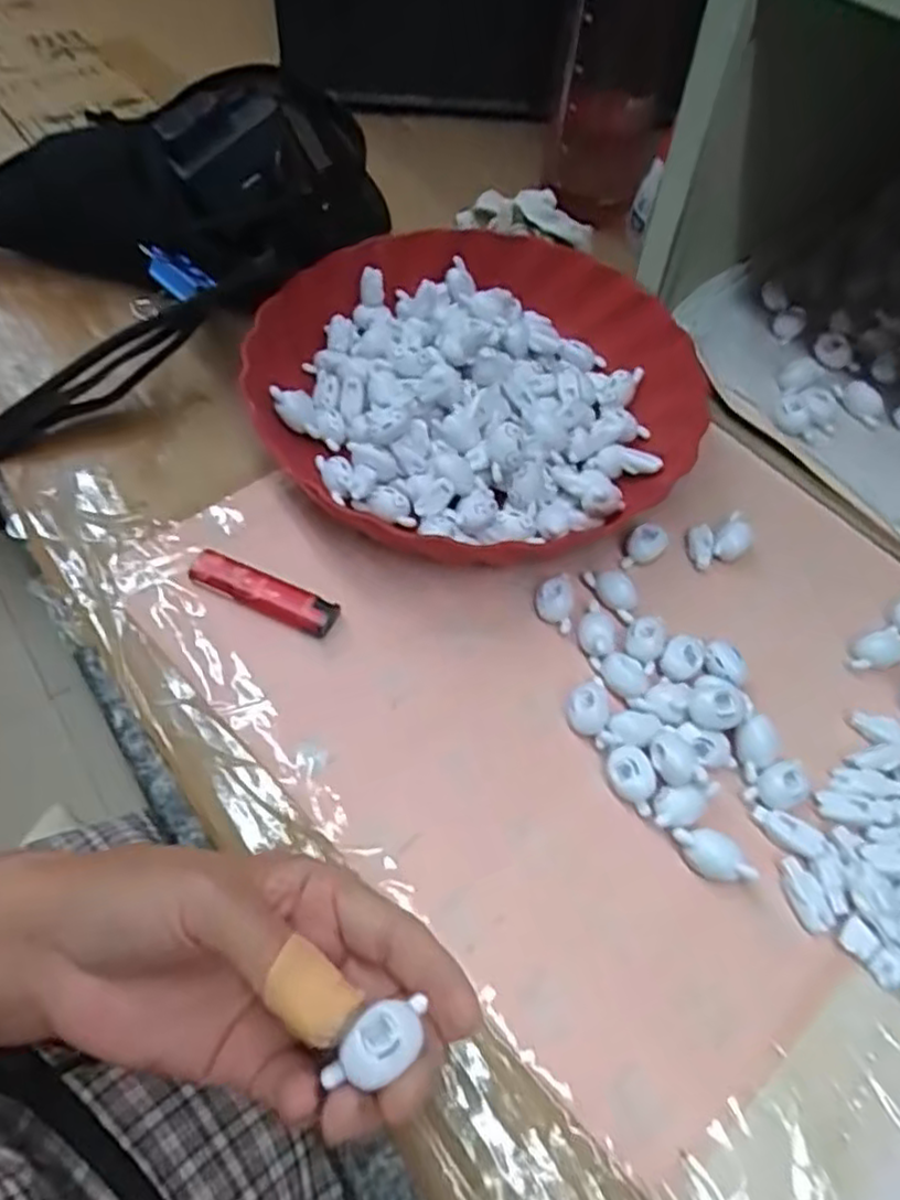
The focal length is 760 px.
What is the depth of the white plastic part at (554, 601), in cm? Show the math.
Edges: (564, 574), (564, 635)
Actual size ≈ 3.0 cm
Size in pixels = 635 - 574 = 61 px
Distance from the camera = focal length * actual size / size in pixels = 760 * 3.0 / 61 = 37.4 cm
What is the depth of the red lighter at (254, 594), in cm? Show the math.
Edges: (193, 562), (334, 625)
Actual size ≈ 7.6 cm
Size in pixels = sqrt((334 - 193)^2 + (625 - 562)^2) = 154 px
Distance from the camera = focal length * actual size / size in pixels = 760 * 7.6 / 154 = 37.5 cm
